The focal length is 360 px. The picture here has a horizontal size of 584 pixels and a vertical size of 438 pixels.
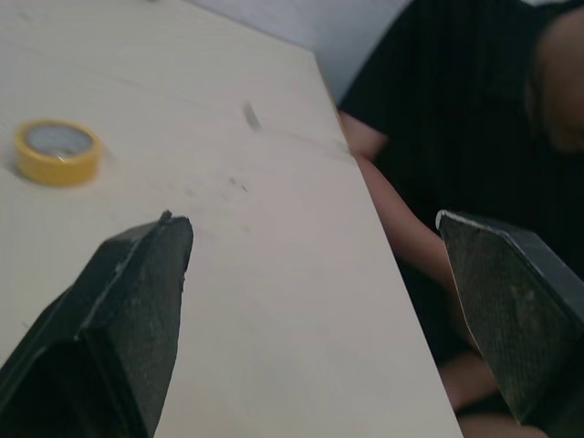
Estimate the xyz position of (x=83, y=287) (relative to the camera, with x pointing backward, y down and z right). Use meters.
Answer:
(-0.060, 0.011, -0.035)

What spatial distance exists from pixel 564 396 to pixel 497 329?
0.056 feet

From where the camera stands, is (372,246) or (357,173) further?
(357,173)

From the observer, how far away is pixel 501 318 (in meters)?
0.07

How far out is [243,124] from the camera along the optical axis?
0.41 m

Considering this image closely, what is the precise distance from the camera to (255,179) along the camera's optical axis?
330mm

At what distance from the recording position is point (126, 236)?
0.07 m

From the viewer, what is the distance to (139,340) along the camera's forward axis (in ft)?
0.21

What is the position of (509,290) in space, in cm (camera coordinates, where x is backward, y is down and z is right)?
(-7.0, 1.4, 4.4)

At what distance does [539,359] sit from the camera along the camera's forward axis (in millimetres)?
63

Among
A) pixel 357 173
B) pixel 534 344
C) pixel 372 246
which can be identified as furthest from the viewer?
pixel 357 173

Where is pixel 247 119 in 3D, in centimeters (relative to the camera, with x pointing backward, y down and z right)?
(-43.1, -12.1, -5.1)

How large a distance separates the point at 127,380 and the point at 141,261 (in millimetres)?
20

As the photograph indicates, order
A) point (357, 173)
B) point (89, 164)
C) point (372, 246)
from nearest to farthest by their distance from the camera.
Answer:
point (89, 164) < point (372, 246) < point (357, 173)

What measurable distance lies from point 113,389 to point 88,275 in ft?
0.07

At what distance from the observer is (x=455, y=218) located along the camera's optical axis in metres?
0.09

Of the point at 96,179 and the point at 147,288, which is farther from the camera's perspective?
the point at 96,179

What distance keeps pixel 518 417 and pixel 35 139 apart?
0.905 ft

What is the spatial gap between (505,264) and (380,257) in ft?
0.79

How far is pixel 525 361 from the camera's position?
2.61 inches

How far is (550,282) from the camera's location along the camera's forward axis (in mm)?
61

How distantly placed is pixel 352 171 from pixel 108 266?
0.41m

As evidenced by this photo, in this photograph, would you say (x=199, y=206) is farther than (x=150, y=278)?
Yes
